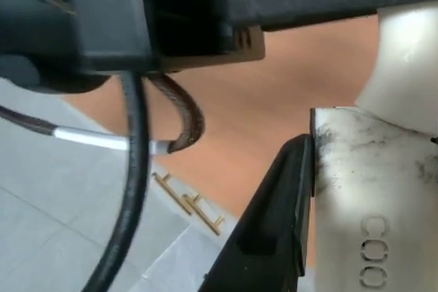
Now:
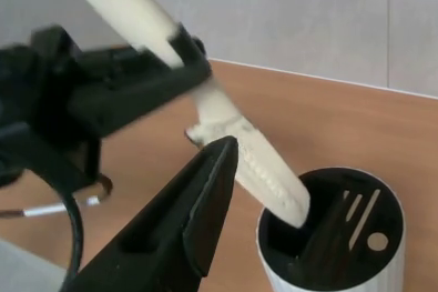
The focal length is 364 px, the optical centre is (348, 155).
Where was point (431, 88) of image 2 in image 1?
out of view
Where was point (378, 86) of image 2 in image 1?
out of view
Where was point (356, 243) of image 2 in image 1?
out of view
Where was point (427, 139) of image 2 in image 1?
out of view
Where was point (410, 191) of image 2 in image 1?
out of view
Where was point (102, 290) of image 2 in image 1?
on the gripper
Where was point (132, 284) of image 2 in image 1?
on the gripper
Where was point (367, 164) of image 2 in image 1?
out of view
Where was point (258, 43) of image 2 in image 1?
out of view
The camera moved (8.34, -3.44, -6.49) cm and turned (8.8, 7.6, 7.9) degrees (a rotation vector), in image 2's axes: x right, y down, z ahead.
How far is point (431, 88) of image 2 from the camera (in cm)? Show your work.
In image 1: out of view, so can't triangulate
Depth by eye ≈ 75.4 cm
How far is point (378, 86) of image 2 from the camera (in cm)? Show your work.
In image 1: out of view, so can't triangulate
Depth by eye ≈ 80.5 cm
